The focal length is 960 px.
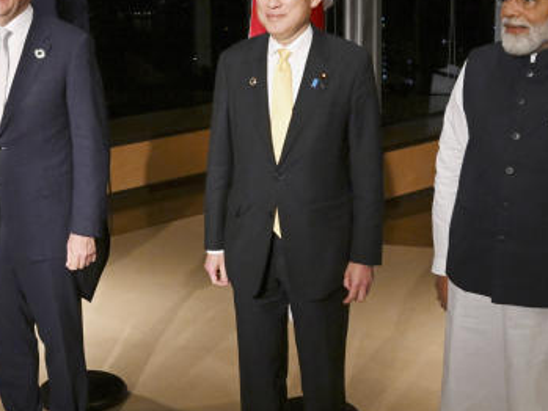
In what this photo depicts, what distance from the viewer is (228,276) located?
2.80 meters

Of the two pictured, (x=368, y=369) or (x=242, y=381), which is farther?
(x=368, y=369)

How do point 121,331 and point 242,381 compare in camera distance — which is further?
point 121,331

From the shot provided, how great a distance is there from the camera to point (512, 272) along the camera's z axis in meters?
2.44

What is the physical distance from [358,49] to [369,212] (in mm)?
435

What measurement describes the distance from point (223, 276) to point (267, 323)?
0.61 ft

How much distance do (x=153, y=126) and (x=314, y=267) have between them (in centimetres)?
470

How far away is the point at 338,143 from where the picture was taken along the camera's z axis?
98.8 inches

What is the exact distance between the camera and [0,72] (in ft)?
9.08

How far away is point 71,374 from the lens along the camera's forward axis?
9.73 ft

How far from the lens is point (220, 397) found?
12.1 ft

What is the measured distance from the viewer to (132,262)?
5.30 m

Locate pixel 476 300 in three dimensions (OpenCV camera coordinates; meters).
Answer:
(0.53, 0.24, 2.56)

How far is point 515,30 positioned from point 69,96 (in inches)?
49.7

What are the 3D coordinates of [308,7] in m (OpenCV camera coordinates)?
(0.09, -0.52, 2.48)

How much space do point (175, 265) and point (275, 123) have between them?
9.16 feet

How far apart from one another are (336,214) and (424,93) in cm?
511

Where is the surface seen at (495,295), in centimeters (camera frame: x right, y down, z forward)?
(56, 22, 248)

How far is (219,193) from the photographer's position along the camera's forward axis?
8.77 feet

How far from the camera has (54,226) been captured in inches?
111
